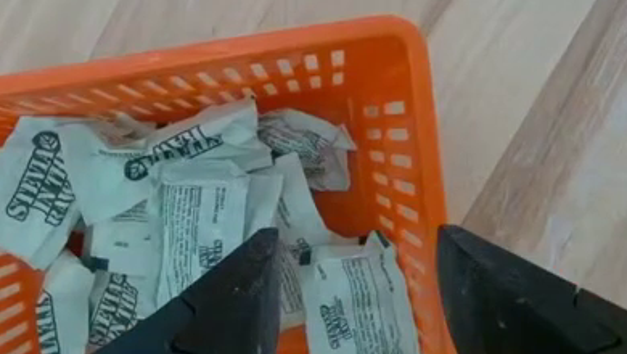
**Question:** What is the direct line distance between pixel (24, 324) and pixel (102, 332)? Give it in cm. Digits only.
**Answer:** 3.3

**Question:** Check if pixel (441, 245) is closer to camera than pixel (102, 332).
**Answer:** yes

**Question:** From the camera, how far is pixel (24, 324)? Give it in cm. Digits only.
**Answer:** 17.8

**Question:** In the actual world, pixel (227, 102) is how far from pixel (335, 271)? Give it in cm. Digits only.
**Answer:** 6.1

**Question:** Is the separation between pixel (176, 238) and the camera under 30 centimeters?
**Answer:** yes

**Question:** Camera distance of pixel (139, 208)? Give it in cm. Digits only.
**Answer:** 15.7

